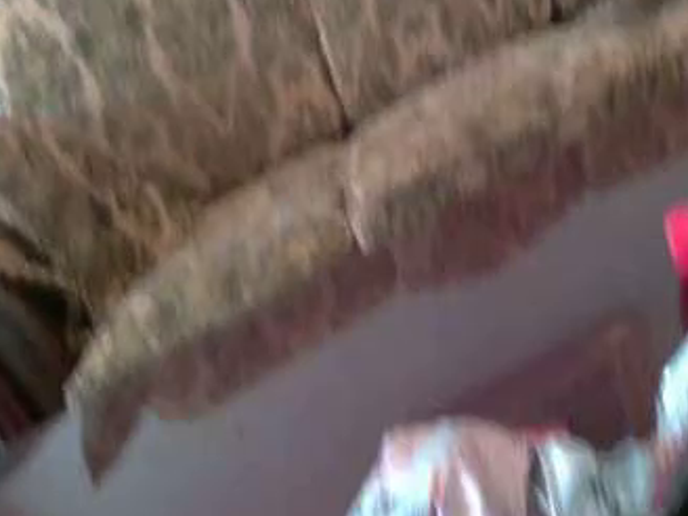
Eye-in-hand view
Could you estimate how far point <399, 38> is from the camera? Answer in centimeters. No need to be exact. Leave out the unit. 164
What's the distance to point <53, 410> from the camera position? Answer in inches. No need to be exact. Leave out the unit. 49
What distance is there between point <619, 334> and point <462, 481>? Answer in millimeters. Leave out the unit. 191
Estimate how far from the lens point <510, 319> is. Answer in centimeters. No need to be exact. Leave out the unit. 50
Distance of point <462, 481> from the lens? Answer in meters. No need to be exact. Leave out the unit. 0.28
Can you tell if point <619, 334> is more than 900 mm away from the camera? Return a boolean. false
